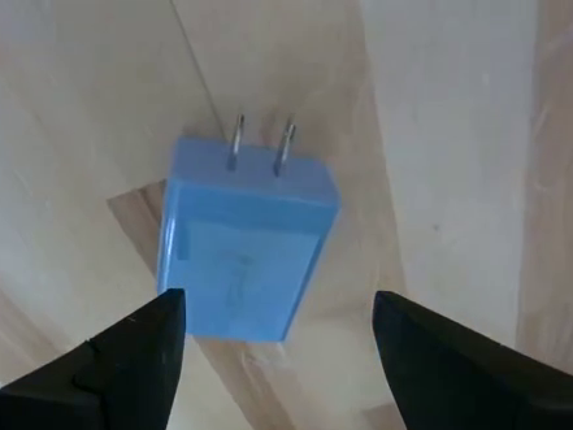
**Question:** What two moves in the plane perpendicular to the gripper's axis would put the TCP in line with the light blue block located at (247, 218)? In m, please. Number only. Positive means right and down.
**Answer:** (-0.009, -0.022)

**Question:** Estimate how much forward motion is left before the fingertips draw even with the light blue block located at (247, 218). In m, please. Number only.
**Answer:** 0.007

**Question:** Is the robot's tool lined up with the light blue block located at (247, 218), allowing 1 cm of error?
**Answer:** No.

